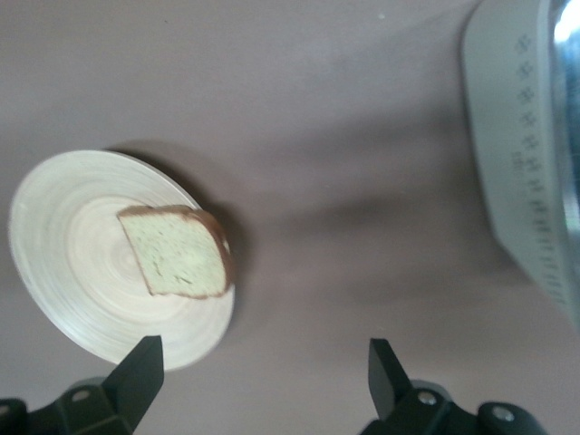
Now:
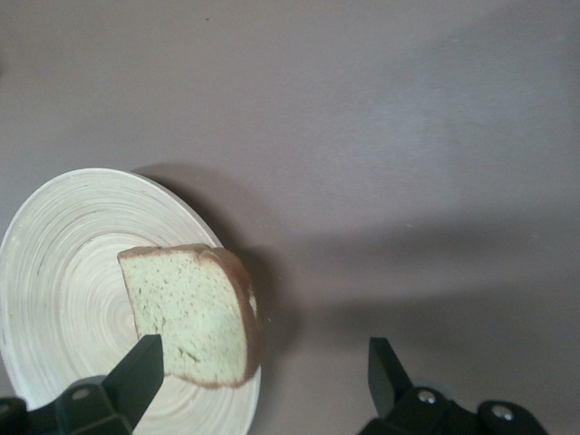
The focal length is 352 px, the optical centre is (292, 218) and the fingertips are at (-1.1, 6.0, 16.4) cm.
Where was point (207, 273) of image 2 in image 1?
[192, 227]
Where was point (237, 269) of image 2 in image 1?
[214, 224]
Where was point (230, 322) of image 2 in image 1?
[212, 258]
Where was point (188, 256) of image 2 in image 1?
[177, 217]
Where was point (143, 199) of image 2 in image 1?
[132, 173]
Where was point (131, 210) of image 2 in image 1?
[122, 180]
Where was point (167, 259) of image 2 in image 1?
[160, 218]
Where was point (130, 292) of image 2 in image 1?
[131, 239]
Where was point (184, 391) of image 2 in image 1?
[180, 303]
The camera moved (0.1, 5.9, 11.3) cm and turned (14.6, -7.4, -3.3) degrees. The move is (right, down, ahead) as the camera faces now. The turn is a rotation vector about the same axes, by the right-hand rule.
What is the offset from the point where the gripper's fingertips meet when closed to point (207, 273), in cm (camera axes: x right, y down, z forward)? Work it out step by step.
Match in image 1: (192, 227)
Lens distortion: small
Corrected for the turn = (192, 227) rotated by (-14.6, 7.4, 3.3) degrees = (234, 313)
Parallax in y = 313 - 273 = 40 px
Pixels from centre = 313 - 218 = 95 px
Depth = (focal length * move down - pixels from centre * move ahead) / parallax = (352 * 5.9 - 95 * 11.3) / 40 = (2076.8 - 1073.5) / 40 = 1003.3 / 40 = 25.1 cm
Right of the camera = (x - centre x) * depth / focal length = (207 - 292) * 25.1 / 352 = -6.1 cm
Down from the camera = (y - centre y) * depth / focal length = (273 - 218) * 25.1 / 352 = 3.9 cm
From the fingertips = (right, down, depth) - fingertips = (-6.1, 3.9, 25.1) - (-1.1, 6.0, 16.4) = (-5.0, -2.1, 8.7) cm
Is that point where the fingertips would close? no
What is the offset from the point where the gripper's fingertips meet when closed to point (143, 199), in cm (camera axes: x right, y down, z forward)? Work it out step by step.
Match in image 1: (132, 173)
Lens distortion: small
Corrected for the turn = (132, 173) rotated by (-14.6, 7.4, 3.3) degrees = (185, 256)
Parallax in y = 256 - 199 = 57 px
Pixels from centre = 256 - 218 = 38 px
Depth = (focal length * move down - pixels from centre * move ahead) / parallax = (352 * 5.9 - 38 * 11.3) / 57 = (2076.8 - 429.4) / 57 = 1647.4 / 57 = 28.9 cm
Right of the camera = (x - centre x) * depth / focal length = (143 - 292) * 28.9 / 352 = -12.2 cm
Down from the camera = (y - centre y) * depth / focal length = (199 - 218) * 28.9 / 352 = -1.6 cm
From the fingertips = (right, down, depth) - fingertips = (-12.2, -1.6, 28.9) - (-1.1, 6.0, 16.4) = (-11.1, -7.6, 12.5) cm
Is that point where the fingertips would close? no
